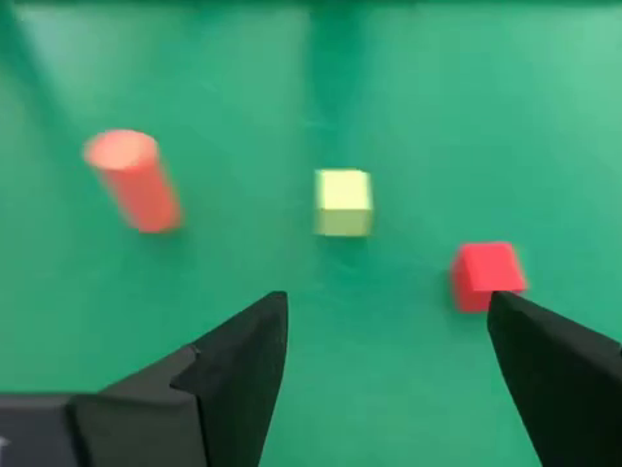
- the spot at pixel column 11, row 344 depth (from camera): 0.236 meters
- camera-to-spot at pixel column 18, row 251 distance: 0.268 meters
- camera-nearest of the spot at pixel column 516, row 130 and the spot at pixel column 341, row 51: the spot at pixel column 516, row 130
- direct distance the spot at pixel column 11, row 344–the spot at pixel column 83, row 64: 0.246 meters
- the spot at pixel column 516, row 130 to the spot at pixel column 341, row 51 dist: 0.169 meters
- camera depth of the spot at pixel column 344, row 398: 0.213 meters
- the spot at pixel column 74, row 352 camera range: 0.232 meters
